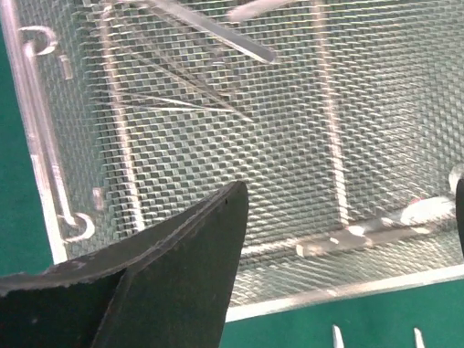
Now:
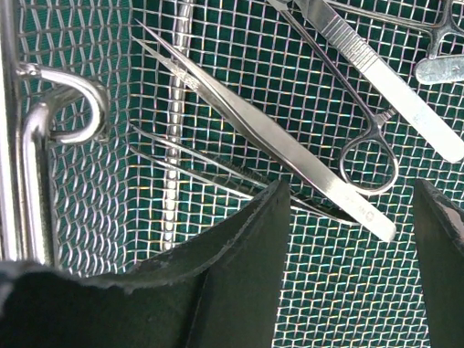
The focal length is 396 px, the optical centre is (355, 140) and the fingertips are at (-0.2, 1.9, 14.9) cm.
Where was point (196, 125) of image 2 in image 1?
[127, 79]
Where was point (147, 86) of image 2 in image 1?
[93, 66]
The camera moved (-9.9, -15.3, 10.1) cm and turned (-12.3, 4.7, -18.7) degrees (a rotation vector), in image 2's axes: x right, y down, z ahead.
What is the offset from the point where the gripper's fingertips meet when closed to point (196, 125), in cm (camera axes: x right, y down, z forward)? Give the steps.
Match in image 1: (127, 79)
Lens distortion: small
With the camera's turn undone = (127, 79) rotated by (12.3, -4.7, 18.7) degrees = (112, -105)
Parallax in y = -105 - 125 = -230 px
Pixels from centre = -105 - 140 = -245 px
Depth = (focal length × move down - pixels from centre × move ahead) / parallax = (396 × (-15.3) - (-245) × 10.1) / (-230) = (-6058.8 - (-2474.5)) / (-230) = -3584.3 / (-230) = 15.6 cm
Right of the camera = (x - centre x) × depth / focal length = (196 - 355) × 15.6 / 396 = -6.3 cm
Down from the camera = (y - centre y) × depth / focal length = (125 - 140) × 15.6 / 396 = -0.6 cm
From the fingertips = (right, down, depth) - fingertips = (-6.3, -0.6, 15.6) - (-0.2, 1.9, 14.9) = (-6.1, -2.5, 0.7) cm
Would the fingertips close on that exact spot? no
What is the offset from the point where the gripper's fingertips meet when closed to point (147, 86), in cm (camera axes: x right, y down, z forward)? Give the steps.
Match in image 1: (93, 66)
Lens distortion: small
With the camera's turn undone = (93, 66) rotated by (12.3, -4.7, 18.7) degrees = (75, -136)
Parallax in y = -136 - 86 = -222 px
Pixels from centre = -136 - 140 = -276 px
Depth = (focal length × move down - pixels from centre × move ahead) / parallax = (396 × (-15.3) - (-276) × 10.1) / (-222) = (-6058.8 - (-2787.6)) / (-222) = -3271.2 / (-222) = 14.7 cm
Right of the camera = (x - centre x) × depth / focal length = (147 - 355) × 14.7 / 396 = -7.7 cm
Down from the camera = (y - centre y) × depth / focal length = (86 - 140) × 14.7 / 396 = -2.0 cm
From the fingertips = (right, down, depth) - fingertips = (-7.7, -2.0, 14.7) - (-0.2, 1.9, 14.9) = (-7.5, -3.9, -0.2) cm
Would the fingertips close on that exact spot? no
